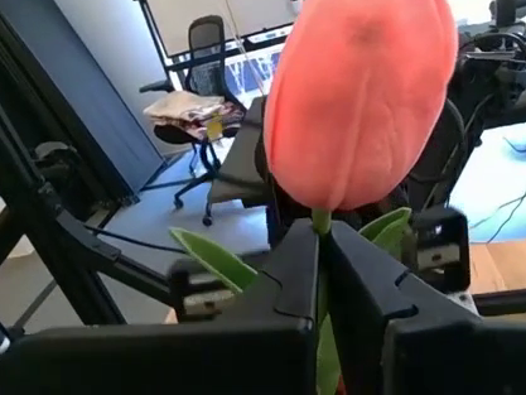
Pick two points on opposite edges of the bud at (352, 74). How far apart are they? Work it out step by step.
Real span ≈ 4.0 cm
Endpoints: (285, 44), (440, 113)
Apparent span = √((440 − 285)² + (113 − 44)²) = 170 px
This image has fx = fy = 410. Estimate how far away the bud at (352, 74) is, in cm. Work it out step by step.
Distance from the camera = focal length × real span ÷ apparent span = 410 × 4.0 ÷ 170 = 9.6 cm
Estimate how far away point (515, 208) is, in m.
1.944
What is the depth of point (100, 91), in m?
3.045
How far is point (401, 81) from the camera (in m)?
0.090
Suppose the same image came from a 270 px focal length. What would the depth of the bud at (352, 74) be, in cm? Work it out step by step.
Distance from the camera = focal length × real span ÷ apparent span = 270 × 4.0 ÷ 170 = 6.4 cm
